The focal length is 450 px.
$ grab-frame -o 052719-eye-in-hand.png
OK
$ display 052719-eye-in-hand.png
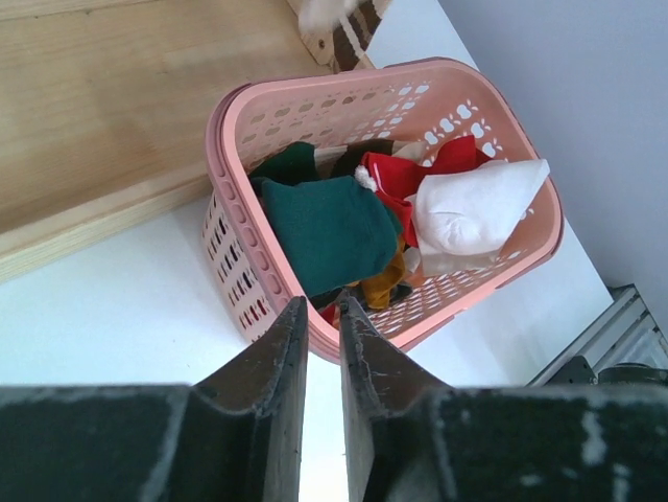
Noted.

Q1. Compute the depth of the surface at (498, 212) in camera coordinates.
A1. 0.372 metres

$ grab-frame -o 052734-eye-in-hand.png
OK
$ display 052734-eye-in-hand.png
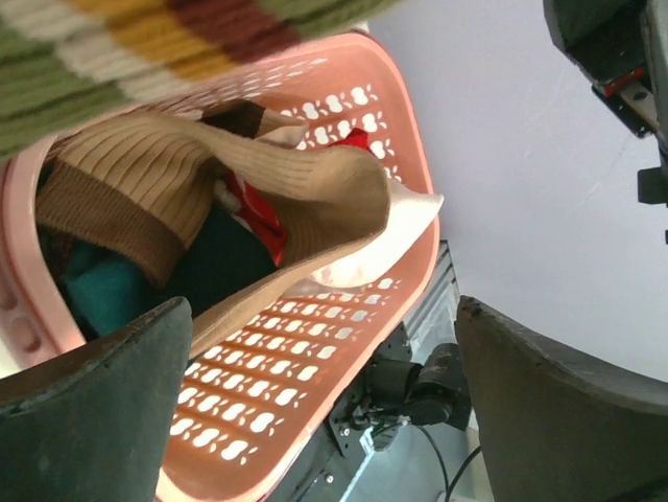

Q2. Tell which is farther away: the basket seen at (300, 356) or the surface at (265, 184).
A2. The basket seen at (300, 356)

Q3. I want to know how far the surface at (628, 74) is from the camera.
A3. 0.234 metres

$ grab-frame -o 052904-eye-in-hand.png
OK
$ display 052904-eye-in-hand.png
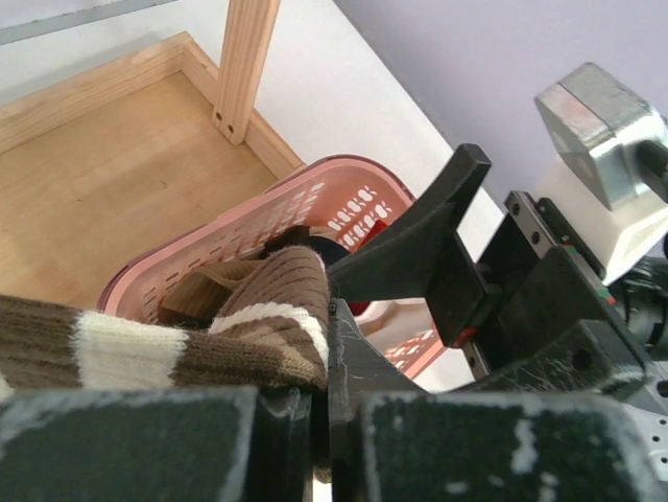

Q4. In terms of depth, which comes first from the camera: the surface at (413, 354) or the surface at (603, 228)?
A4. The surface at (603, 228)

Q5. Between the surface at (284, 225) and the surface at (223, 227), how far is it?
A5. 0.118 metres

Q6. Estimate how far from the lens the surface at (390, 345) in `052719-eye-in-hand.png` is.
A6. 0.098 metres

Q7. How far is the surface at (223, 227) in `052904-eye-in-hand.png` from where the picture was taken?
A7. 0.359 metres

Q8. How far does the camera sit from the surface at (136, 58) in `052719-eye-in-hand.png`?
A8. 0.450 metres

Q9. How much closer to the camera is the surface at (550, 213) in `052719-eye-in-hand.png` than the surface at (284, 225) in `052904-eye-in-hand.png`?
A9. 0.076 metres

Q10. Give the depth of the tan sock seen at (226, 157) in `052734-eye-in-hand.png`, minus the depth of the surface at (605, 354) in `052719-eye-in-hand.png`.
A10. -0.413 metres

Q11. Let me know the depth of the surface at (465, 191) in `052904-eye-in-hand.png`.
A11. 0.228 metres

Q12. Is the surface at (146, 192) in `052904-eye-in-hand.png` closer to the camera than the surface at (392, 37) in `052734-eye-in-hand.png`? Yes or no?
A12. Yes

